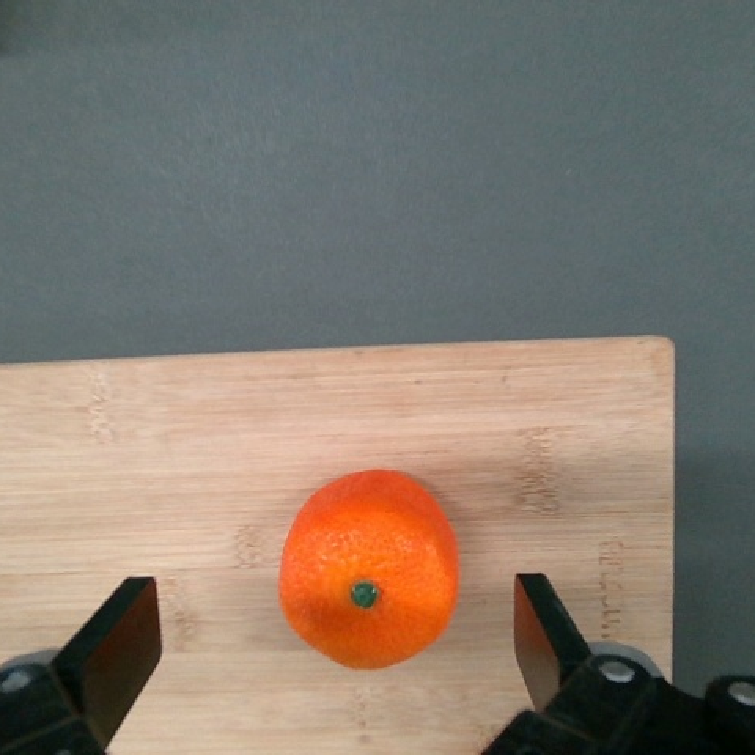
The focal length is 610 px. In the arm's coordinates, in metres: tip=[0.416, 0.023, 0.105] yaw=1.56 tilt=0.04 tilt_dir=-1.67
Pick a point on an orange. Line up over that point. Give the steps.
Orange: at (370, 562)
Going straight down, the gripper lands at: (351, 560)
Gap right in the image ≈ 0.006 m
Gap up in the image ≈ -0.001 m
Image right, in the arm's axes = (cos(yaw), sin(yaw)) = (cos(1.56), sin(1.56)) = (0.011, 1.000)
Image up, in the arm's axes = (-sin(yaw), cos(yaw)) = (-1.000, 0.011)
Move = gap right × image right + gap up × image up = 0.006 × (0.011, 1.000) + (-0.001) × (-1.000, 0.011) = (0.001, 0.006) m
New position = tip + move = (0.416, 0.023) + (0.001, 0.006) = (0.417, 0.029) m
Distance to move = √(0.001² + 0.006²) = 0.006 m
Lined up before moving (within 0.02 m)? 0.006 < 0.02, so yes
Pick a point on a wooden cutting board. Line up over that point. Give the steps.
Wooden cutting board: at (63, 478)
Going straight down, the gripper lands at: (351, 560)
Gap right in the image ≈ -0.129 m
Gap up in the image ≈ 0.015 m
Image right, in the arm's axes = (cos(yaw), sin(yaw)) = (cos(1.56), sin(1.56)) = (0.011, 1.000)
Image up, in the arm's axes = (-sin(yaw), cos(yaw)) = (-1.000, 0.011)
Move = gap right × image right + gap up × image up = -0.129 × (0.011, 1.000) + 0.015 × (-1.000, 0.011) = (-0.016, -0.129) m
New position = tip + move = (0.416, 0.023) + (-0.016, -0.129) = (0.400, -0.106) m
Distance to move = √((-0.016)² + (-0.129)²) = 0.130 m
Lined up before moving (within 0.02 m)? 0.130 ≥ 0.02, so no
